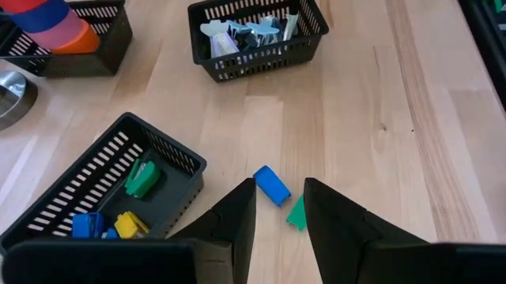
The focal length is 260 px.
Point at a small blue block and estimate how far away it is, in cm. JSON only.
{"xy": [269, 182], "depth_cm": 24.6}
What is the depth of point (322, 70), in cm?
32.9
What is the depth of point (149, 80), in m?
0.36
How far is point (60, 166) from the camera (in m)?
0.31
